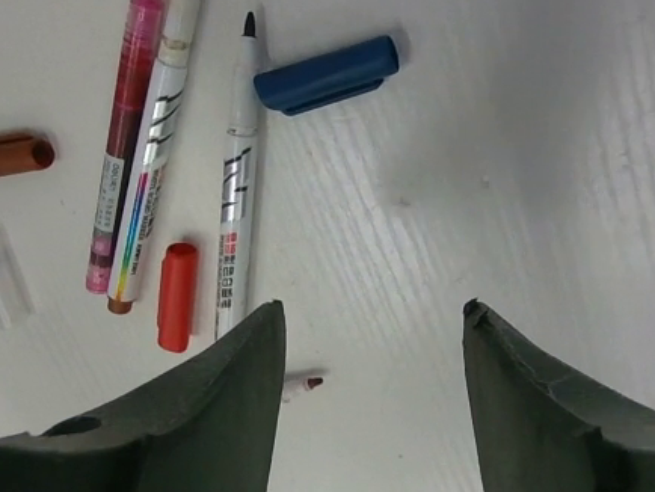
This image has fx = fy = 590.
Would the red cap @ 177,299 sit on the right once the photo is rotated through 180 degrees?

yes

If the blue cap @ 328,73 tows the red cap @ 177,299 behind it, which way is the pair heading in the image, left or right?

right

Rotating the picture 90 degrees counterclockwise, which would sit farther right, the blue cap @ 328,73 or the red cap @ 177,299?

the red cap

